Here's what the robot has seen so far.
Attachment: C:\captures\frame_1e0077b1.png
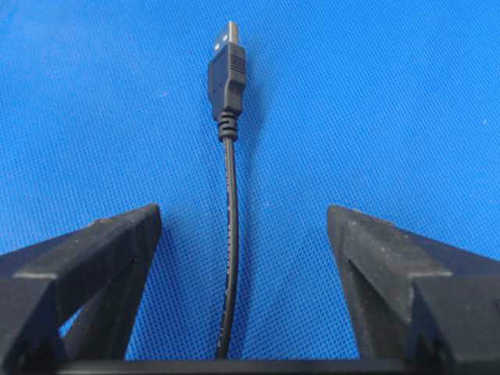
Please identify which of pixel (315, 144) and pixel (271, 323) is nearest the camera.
pixel (271, 323)

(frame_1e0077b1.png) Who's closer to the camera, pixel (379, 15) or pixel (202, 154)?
pixel (202, 154)

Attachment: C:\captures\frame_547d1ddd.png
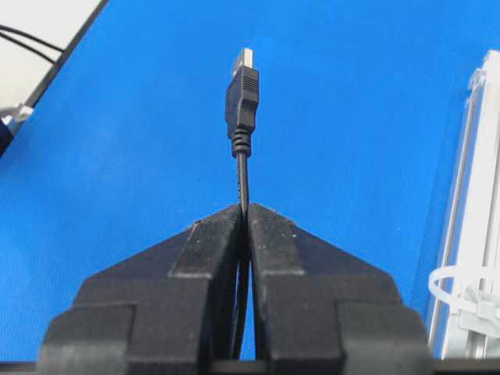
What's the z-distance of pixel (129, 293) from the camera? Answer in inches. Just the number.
3.0

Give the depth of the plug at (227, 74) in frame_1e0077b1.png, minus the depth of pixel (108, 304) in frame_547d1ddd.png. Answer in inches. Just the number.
3.8

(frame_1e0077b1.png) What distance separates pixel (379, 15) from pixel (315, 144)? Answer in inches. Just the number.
2.7

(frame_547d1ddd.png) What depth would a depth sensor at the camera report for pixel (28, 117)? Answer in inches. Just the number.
12.4

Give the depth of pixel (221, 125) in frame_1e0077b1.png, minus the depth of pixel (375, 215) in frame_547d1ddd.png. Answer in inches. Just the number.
-4.4

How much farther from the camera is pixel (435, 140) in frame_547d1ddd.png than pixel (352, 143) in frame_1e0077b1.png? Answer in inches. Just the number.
5.2

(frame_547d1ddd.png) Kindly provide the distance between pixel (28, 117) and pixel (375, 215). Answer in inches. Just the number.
8.6

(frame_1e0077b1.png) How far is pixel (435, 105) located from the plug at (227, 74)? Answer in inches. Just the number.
3.3

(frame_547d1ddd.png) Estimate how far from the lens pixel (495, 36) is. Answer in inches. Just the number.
14.4

